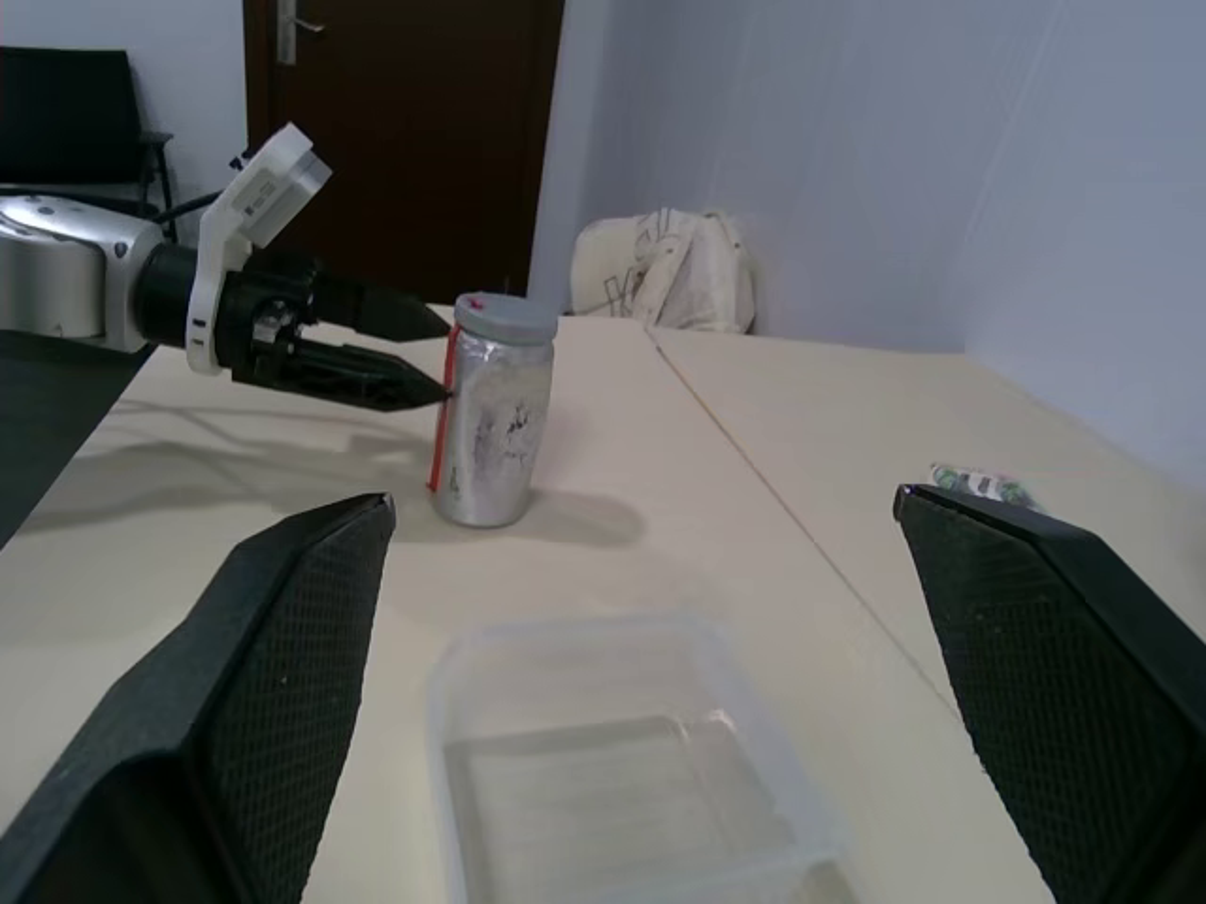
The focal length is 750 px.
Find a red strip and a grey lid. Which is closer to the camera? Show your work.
Red strip: pixel (438, 462), depth ≈ 37.6 cm
Grey lid: pixel (504, 319), depth ≈ 33.6 cm
Comparison: 33.6 < 37.6
Closer: grey lid
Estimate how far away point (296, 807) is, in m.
0.068
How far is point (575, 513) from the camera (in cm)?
41.8
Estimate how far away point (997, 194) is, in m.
0.815
